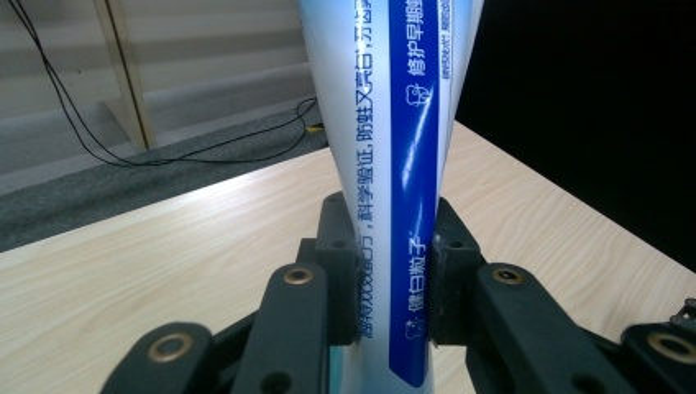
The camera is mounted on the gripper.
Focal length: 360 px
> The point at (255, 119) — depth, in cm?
176.1 cm
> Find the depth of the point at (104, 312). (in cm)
28.9 cm
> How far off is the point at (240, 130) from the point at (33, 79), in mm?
750 mm
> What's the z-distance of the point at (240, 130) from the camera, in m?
1.670 m
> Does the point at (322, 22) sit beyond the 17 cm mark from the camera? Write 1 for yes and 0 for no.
0
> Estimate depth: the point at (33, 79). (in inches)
41.8 in
